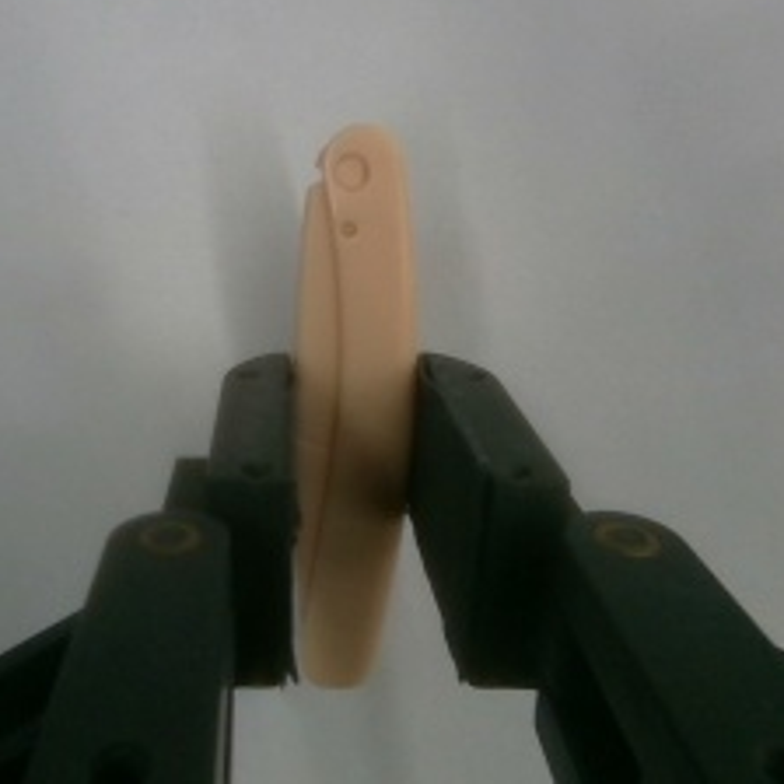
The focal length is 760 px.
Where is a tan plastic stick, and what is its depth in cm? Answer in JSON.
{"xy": [358, 302], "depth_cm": 8.8}
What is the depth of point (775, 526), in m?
0.134
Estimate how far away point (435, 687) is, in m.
0.131
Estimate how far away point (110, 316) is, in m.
0.128
